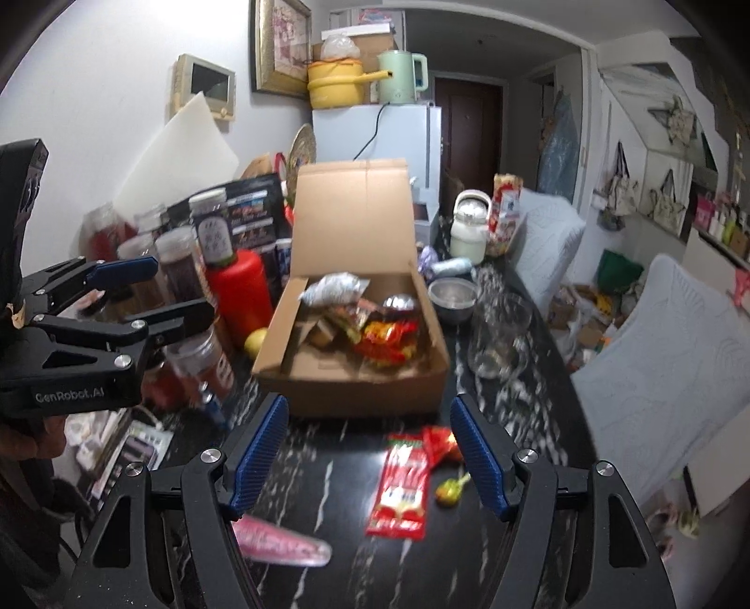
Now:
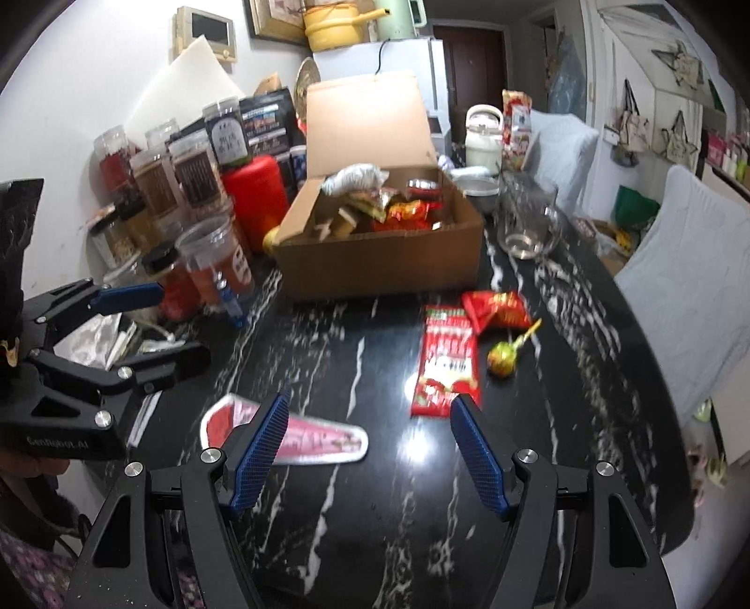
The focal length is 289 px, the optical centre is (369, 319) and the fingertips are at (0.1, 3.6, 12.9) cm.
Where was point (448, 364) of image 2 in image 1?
[401, 495]
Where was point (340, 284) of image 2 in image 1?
[314, 405]
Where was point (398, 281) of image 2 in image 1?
[366, 407]
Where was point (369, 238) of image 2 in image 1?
[342, 380]
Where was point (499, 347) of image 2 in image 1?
[447, 484]
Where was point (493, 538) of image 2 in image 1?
out of view
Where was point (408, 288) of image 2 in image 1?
[375, 413]
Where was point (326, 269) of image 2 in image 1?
[302, 398]
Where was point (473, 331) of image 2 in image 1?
[427, 465]
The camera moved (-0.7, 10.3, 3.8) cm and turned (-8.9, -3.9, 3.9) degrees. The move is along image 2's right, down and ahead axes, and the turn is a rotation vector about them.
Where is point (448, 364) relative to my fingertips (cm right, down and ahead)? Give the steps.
Match in image 1: (401, 495)
Lens distortion: too large to triangulate
Depth by eye ≈ 25.6 cm
Right of the camera ≈ 7.3 cm
Down from the camera ≈ 4.1 cm
Offset = (right, down, depth) - fingertips = (7.3, 4.1, 25.6) - (0.1, 3.6, 12.9) = (7.2, 0.5, 12.7) cm
If I closed now, would that point be between the fingertips? no
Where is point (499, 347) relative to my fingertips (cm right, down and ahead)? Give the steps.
Match in image 1: (447, 484)
Lens distortion: too large to triangulate
Depth by eye ≈ 24.7 cm
Right of the camera ≈ 12.0 cm
Down from the camera ≈ 2.6 cm
Offset = (right, down, depth) - fingertips = (12.0, 2.6, 24.7) - (0.1, 3.6, 12.9) = (11.9, -1.0, 11.8) cm
If I closed now, would that point be between the fingertips? no
